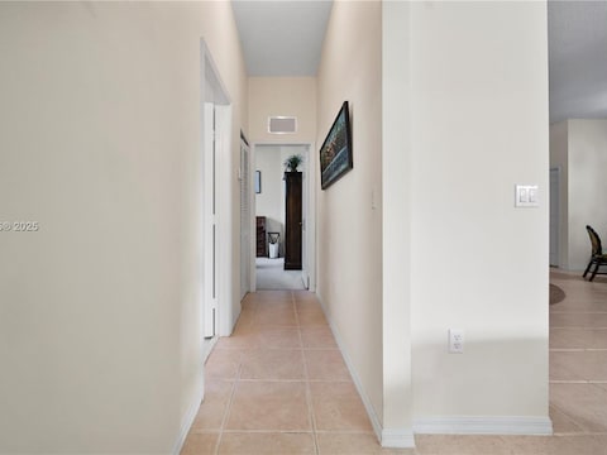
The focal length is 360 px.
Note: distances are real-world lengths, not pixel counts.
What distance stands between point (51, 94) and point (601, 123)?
29.9 feet

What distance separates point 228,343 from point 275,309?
3.82 ft

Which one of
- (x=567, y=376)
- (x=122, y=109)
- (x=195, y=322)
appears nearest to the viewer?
(x=122, y=109)

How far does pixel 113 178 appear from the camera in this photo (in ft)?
3.40

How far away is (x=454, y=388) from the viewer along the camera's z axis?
1827mm

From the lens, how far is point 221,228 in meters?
3.19

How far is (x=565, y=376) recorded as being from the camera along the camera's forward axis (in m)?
2.50

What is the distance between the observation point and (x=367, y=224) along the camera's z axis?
2.00 m

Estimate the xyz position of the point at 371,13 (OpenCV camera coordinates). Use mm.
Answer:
(337, -1085, 1871)

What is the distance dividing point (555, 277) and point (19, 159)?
7753 mm

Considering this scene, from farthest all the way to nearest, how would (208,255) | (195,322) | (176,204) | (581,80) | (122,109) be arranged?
(581,80) → (208,255) → (195,322) → (176,204) → (122,109)

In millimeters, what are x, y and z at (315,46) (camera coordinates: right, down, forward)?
(120, -1968, 3971)

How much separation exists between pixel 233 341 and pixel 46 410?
2.28 m

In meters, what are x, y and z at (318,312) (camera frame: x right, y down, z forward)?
(0.15, 0.92, 3.94)

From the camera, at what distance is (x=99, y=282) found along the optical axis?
38.2 inches

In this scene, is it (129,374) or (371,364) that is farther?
(371,364)

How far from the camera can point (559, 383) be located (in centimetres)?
238

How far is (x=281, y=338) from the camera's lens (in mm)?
3101

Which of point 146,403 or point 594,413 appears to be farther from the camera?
point 594,413

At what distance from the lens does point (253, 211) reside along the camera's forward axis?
4.78m

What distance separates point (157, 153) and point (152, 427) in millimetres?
1005

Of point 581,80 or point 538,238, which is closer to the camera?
point 538,238

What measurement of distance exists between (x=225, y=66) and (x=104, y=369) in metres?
2.59
